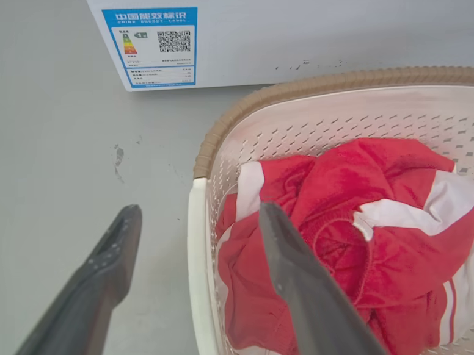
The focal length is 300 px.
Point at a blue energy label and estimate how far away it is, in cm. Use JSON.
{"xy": [149, 45], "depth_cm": 26.7}
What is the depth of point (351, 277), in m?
0.266
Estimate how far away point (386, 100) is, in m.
0.233
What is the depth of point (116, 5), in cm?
21.9
